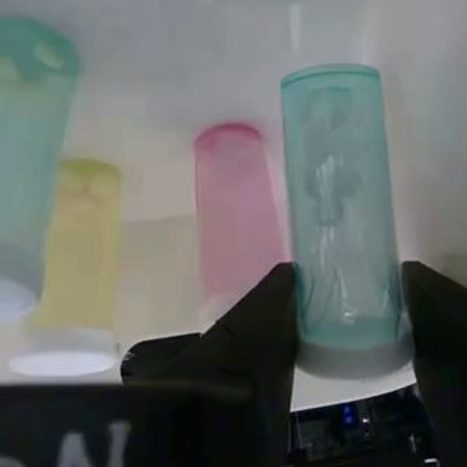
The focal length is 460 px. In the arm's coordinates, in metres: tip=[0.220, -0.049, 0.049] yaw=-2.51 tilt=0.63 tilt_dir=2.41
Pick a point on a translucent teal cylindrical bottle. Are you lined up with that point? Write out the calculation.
Translucent teal cylindrical bottle: pixel (342, 213)
Where the gripper would land if lowered straight down: (307, 102)
Error right in the image ≈ -0.002 m
Error up in the image ≈ 0.023 m, ignoring height (the point only appears below the landing spot because of the viewpoint)
Image right, in the arm's axes = (cos(yaw), sin(yaw)) = (cos(-2.51), sin(-2.51)) = (-0.807, -0.590)
Image up, in the arm's axes = (-sin(yaw), cos(yaw)) = (0.590, -0.807)
Move = error right * image right + error up * image up = -0.002 * (-0.807, -0.590) + 0.023 * (0.590, -0.807) = (0.015, -0.017) m
New position = tip + move = (0.220, -0.049) + (0.015, -0.017) = (0.235, -0.066) m
Distance to move = sqrt(0.015^2 + (-0.017)^2) = 0.023 m
Lined up (within 0.02 m)? 0.023 >= 0.02, so no
